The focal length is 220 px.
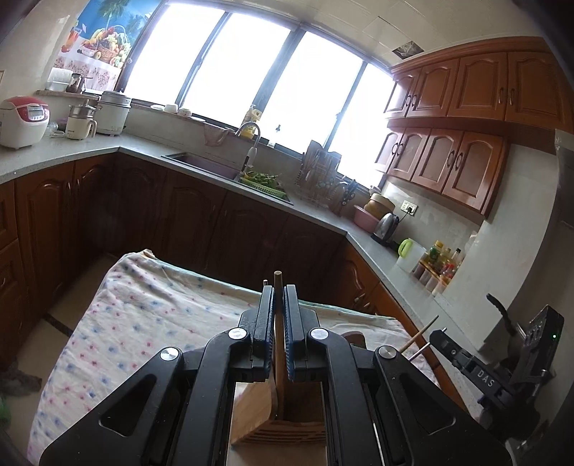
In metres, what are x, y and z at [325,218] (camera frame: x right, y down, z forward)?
(0.289, -0.098, 1.286)

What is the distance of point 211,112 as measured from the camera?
1.59 meters

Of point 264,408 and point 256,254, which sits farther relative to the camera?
point 256,254

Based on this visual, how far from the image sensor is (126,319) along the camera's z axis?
0.882ft

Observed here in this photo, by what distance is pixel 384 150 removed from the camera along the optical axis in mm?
1563

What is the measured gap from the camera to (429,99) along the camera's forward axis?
957 mm

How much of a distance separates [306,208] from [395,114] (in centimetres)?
104.0

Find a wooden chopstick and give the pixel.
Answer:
(277, 333)

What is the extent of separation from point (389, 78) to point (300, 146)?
1.18 m

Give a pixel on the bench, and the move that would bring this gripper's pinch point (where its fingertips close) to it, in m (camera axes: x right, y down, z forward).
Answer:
[143,297], offset (-0.231, 0.073, 0.194)

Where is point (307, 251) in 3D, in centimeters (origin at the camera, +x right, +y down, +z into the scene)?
(18.6, 9.4, 129.0)

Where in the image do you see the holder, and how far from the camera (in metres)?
[273, 412], 0.135 metres

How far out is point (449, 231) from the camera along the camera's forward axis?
1.07 metres

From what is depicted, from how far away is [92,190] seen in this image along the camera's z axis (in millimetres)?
850

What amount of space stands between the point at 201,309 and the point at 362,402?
37.5cm

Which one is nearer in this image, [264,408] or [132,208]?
[264,408]

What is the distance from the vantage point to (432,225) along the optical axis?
1235 millimetres

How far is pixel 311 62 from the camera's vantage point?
1.47 metres

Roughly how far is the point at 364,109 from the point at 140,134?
1924 millimetres

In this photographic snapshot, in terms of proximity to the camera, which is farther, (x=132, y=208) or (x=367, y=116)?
(x=367, y=116)
